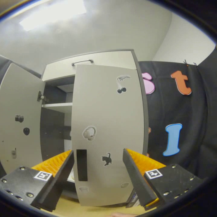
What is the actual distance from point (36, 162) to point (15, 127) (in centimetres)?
22.8

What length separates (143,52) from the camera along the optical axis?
1.903 metres

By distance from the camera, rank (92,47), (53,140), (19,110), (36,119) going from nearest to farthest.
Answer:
(19,110), (36,119), (53,140), (92,47)

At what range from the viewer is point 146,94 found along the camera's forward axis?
2.480ft

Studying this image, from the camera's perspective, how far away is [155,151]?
65.3cm

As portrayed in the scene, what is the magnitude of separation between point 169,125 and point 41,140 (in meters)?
0.885

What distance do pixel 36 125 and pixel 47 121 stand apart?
98 mm

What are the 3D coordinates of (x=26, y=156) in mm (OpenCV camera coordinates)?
(-348, 241, 253)

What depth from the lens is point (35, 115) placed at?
0.359 m

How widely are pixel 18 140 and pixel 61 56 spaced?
2306mm

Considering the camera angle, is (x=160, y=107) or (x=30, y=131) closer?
(x=30, y=131)

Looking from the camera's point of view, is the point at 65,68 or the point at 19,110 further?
the point at 65,68

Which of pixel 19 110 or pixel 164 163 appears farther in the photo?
pixel 164 163

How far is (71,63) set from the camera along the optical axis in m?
0.419

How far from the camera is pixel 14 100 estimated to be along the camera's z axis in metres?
0.235

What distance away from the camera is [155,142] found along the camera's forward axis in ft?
2.185

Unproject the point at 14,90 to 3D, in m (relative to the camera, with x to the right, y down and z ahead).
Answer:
(-0.355, -0.083, 0.234)

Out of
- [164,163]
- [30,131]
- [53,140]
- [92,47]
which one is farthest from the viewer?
[92,47]

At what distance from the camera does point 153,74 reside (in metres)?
0.766

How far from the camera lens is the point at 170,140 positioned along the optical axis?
2.072 feet

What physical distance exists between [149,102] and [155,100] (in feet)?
0.182

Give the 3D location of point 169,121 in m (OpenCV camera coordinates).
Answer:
(0.489, 0.111, 0.663)

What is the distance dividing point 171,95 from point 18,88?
0.989 meters
